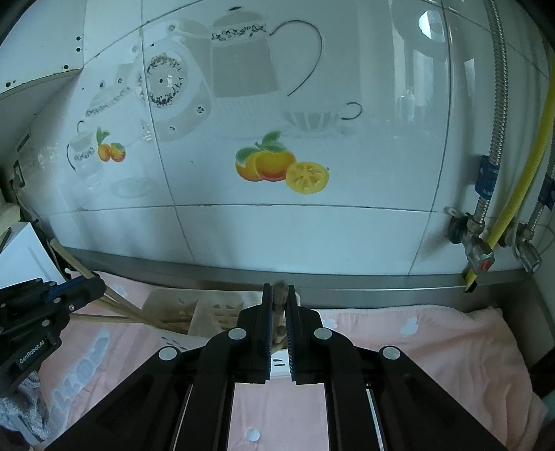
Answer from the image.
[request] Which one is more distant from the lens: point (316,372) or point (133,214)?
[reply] point (133,214)
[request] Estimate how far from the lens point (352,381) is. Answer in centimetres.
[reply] 5.2 cm
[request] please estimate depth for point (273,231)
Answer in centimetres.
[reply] 28.1 cm
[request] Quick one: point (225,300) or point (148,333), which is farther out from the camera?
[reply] point (148,333)
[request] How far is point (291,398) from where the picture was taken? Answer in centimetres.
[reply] 25.2 cm
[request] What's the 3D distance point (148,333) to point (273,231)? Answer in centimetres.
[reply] 32.4 cm
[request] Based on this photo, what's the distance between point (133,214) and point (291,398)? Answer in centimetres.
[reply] 37.4 cm
